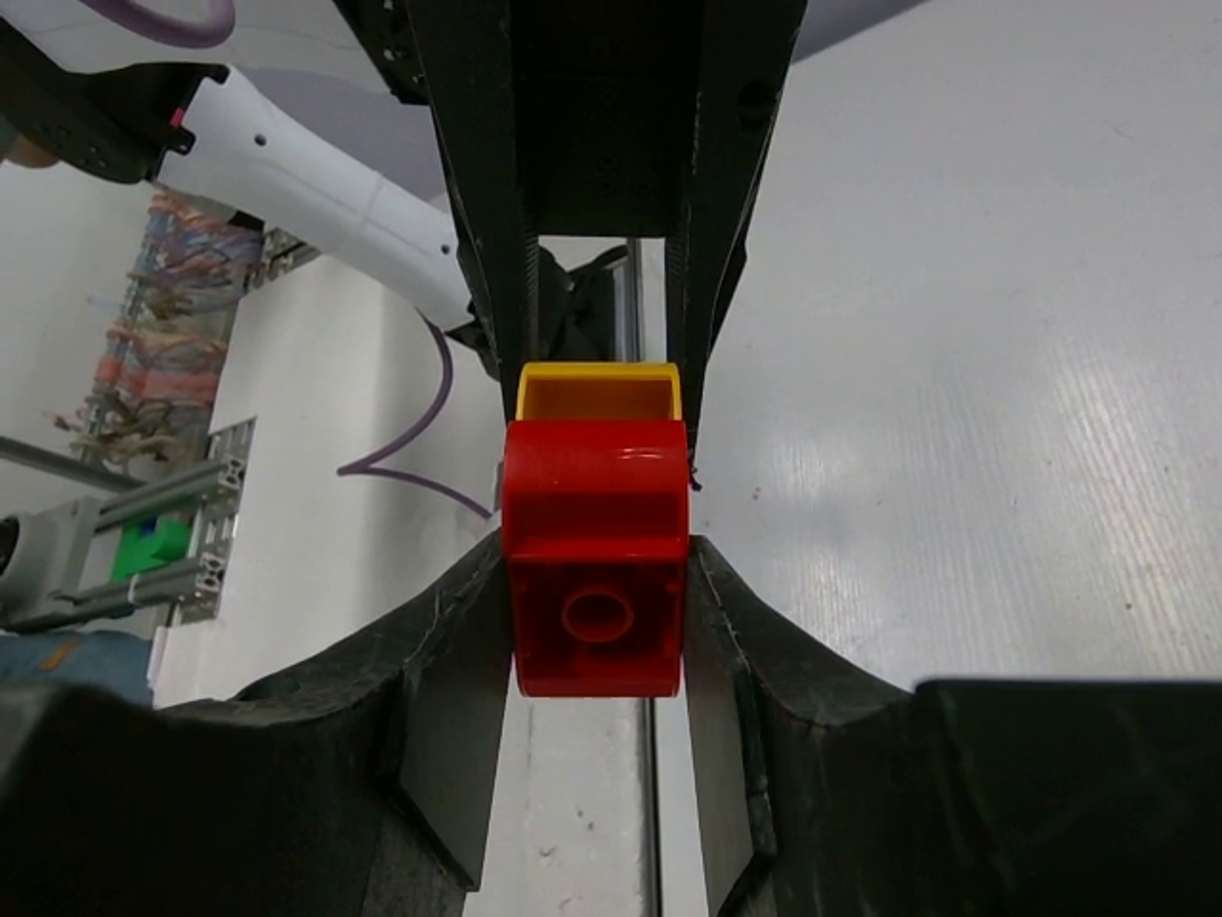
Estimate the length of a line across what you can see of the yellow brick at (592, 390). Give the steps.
True span: about 3.2 cm
Opposite edges: (520, 390), (680, 390)
Apparent span = 680 - 520 = 160 px
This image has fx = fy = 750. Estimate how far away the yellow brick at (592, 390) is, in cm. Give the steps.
Distance = focal length * true span / apparent span = 750 * 3.2 / 160 = 15.0 cm
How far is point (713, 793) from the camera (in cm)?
8.9
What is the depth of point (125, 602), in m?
0.834
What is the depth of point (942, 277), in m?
0.509
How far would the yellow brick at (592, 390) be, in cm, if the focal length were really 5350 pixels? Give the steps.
Distance = focal length * true span / apparent span = 5350 * 3.2 / 160 = 107.0 cm
